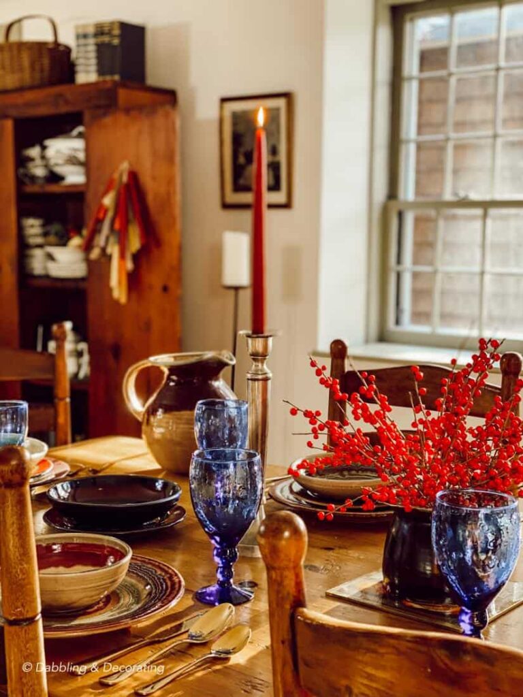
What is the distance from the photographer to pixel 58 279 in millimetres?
3777

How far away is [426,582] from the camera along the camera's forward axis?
1138 mm

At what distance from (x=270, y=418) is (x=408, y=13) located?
155 cm

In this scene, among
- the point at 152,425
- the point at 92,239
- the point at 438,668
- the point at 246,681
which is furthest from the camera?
the point at 92,239

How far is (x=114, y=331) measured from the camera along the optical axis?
348 centimetres

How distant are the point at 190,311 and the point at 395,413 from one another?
3.24 feet

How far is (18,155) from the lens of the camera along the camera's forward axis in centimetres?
385

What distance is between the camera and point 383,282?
11.7ft

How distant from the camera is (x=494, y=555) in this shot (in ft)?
3.15

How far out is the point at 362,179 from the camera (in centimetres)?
347

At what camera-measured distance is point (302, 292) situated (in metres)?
3.38

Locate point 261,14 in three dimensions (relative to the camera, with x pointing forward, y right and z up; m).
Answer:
(3.38, 0.00, 1.18)

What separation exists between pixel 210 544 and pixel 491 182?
7.53 ft

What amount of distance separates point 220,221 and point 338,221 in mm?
471

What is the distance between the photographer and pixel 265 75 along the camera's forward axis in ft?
11.1

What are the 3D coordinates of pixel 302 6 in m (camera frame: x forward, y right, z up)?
(3.28, 0.14, 1.17)

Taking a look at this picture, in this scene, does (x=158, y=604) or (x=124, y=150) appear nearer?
(x=158, y=604)

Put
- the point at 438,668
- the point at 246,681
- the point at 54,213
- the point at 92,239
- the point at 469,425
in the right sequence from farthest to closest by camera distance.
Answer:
the point at 54,213, the point at 92,239, the point at 469,425, the point at 246,681, the point at 438,668

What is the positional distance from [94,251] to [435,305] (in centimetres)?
125

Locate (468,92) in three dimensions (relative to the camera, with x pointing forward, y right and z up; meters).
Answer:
(3.36, 0.73, 0.90)

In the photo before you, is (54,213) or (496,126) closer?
(496,126)

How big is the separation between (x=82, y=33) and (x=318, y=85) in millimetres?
933

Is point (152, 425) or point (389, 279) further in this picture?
point (389, 279)
